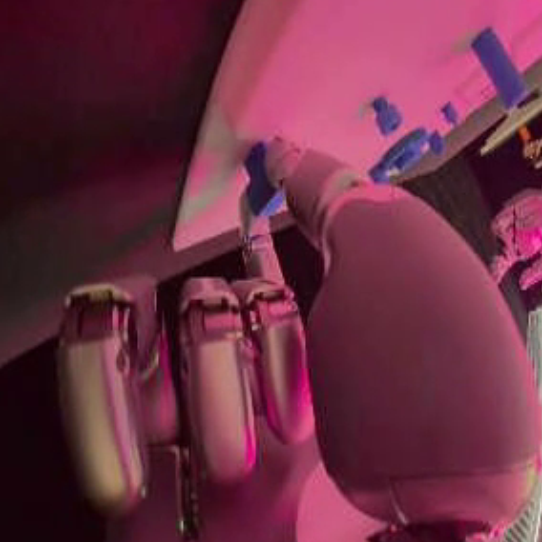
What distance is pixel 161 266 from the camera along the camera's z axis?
0.216m

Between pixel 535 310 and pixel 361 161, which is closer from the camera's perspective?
pixel 361 161

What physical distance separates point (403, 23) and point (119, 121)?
0.341 feet

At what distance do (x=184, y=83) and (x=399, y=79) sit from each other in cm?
9.9

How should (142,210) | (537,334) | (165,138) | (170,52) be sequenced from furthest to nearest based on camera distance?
(537,334)
(142,210)
(165,138)
(170,52)

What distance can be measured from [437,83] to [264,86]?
135 millimetres

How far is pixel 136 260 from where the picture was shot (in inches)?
7.10

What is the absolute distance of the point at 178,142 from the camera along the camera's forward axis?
10.4 cm

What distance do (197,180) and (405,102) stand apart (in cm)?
13.2

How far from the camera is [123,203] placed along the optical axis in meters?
0.118

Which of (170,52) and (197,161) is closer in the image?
(170,52)

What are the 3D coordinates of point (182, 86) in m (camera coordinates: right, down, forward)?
(-0.033, -0.051, 0.081)

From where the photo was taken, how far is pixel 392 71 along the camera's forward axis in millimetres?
92

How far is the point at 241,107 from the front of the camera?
80mm

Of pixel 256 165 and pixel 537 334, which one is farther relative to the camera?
pixel 537 334

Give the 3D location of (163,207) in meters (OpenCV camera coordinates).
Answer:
(-0.062, -0.028, 0.141)

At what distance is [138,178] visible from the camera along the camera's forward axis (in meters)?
0.109

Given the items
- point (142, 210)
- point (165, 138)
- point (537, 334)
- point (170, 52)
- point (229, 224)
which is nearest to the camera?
point (170, 52)

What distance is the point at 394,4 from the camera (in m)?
0.057

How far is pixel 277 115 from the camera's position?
90mm

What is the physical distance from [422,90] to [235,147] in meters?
0.122

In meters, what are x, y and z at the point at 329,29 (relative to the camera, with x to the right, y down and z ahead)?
(0.015, -0.056, 0.061)

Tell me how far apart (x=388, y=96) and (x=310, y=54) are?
2.79 inches
